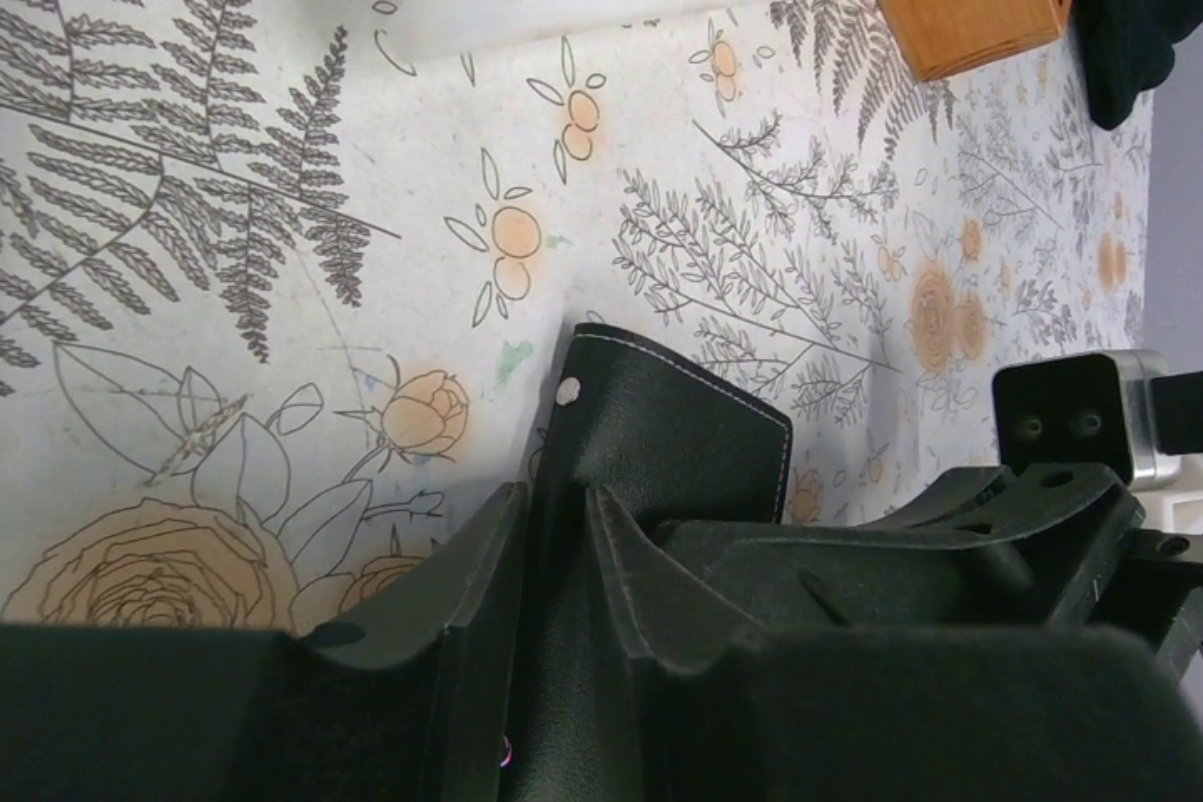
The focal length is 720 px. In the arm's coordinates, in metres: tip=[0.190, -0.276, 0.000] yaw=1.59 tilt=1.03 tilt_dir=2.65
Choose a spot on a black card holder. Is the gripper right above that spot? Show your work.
Black card holder: at (670, 438)
Spot straight below the gripper: (552, 498)
Gap right in the image ~ 0.032 m
Gap up in the image ~ 0.010 m
Image right, in the arm's axes = (cos(yaw), sin(yaw)) = (cos(1.59), sin(1.59)) = (-0.019, 1.000)
Image up, in the arm's axes = (-sin(yaw), cos(yaw)) = (-1.000, -0.019)
Move = gap right * image right + gap up * image up = 0.032 * (-0.019, 1.000) + 0.010 * (-1.000, -0.019) = (-0.011, 0.032) m
Goal = tip + move = (0.190, -0.276) + (-0.011, 0.032) = (0.179, -0.244) m
Distance to move = sqrt((-0.011)**2 + 0.032**2) = 0.034 m
Lined up (within 0.02 m)? 0.034 >= 0.02, so no
